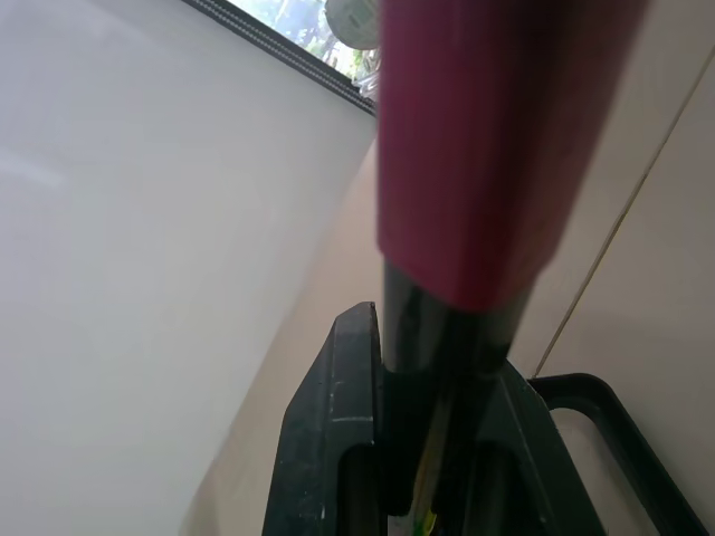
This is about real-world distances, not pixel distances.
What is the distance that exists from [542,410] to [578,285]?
0.119 m

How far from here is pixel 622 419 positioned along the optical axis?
11.2 cm

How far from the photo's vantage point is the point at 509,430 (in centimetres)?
6.4

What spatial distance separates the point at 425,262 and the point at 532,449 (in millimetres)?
33

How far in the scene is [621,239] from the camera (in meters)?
0.163

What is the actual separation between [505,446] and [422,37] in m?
0.054

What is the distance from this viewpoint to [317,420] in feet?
0.207

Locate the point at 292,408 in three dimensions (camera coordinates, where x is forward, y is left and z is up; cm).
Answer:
(6.6, 1.0, -2.1)

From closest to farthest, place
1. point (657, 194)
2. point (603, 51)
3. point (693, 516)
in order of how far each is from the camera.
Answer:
point (603, 51) → point (693, 516) → point (657, 194)

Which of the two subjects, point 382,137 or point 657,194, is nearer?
point 382,137

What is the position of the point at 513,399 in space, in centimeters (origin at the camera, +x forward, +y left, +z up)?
(6.9, -2.4, -2.0)

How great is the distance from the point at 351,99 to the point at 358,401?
2.056 feet

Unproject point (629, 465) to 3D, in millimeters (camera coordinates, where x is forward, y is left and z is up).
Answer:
(104, -65, -47)

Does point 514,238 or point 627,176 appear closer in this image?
point 514,238

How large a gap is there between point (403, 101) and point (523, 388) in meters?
0.050

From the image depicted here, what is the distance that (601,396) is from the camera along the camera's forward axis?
0.387ft

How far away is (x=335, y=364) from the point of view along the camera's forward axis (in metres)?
0.071

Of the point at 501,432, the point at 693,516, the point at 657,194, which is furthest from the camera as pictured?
the point at 657,194

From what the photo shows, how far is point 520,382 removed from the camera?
0.238ft

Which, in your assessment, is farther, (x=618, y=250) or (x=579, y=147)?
(x=618, y=250)

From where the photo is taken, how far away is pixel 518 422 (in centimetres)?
6.5

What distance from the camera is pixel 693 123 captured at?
0.517 feet

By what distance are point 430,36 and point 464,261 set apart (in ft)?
0.075
